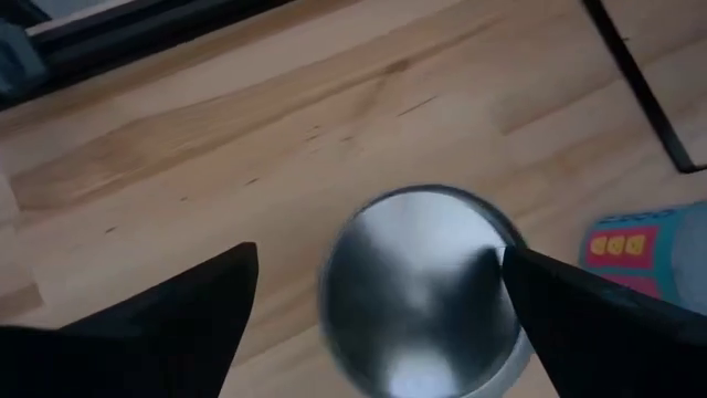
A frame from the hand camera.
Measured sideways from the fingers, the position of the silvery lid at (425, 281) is 1 cm to the right.
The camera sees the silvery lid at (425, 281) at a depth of 11 cm.
